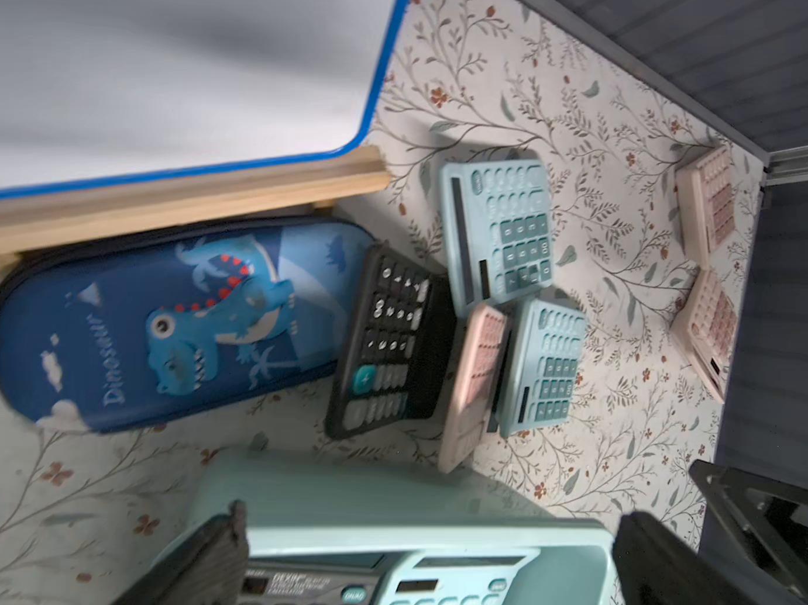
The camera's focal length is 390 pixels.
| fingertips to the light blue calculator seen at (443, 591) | right by 1.4 centimeters, down by 22.5 centimeters and forward by 11.4 centimeters |
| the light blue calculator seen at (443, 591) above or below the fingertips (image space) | below |
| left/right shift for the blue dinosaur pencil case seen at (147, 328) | left by 16.0 centimeters |
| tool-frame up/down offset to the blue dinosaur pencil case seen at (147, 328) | down by 2.3 centimeters |
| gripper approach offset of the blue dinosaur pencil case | 13.5 centimeters |
